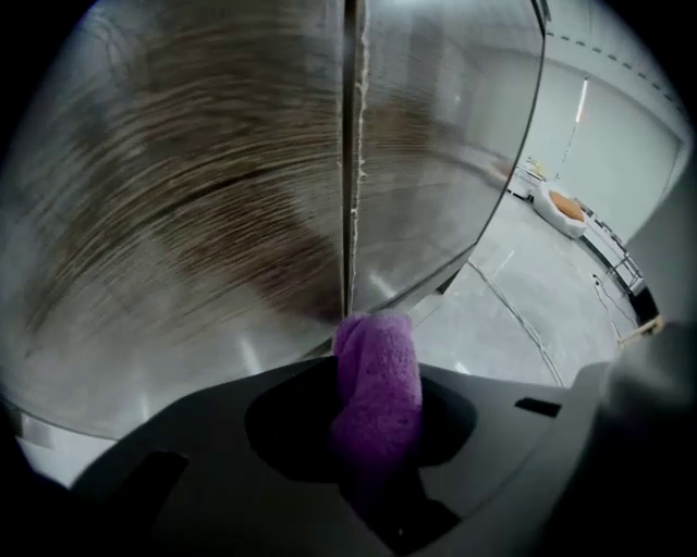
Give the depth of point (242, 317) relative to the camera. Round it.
Roughly 8 centimetres
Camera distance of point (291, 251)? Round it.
Roughly 7 centimetres
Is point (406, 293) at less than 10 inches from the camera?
Yes
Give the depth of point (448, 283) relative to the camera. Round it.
Roughly 45 centimetres
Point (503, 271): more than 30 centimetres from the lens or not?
Yes
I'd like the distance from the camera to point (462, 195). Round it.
Roughly 14 centimetres
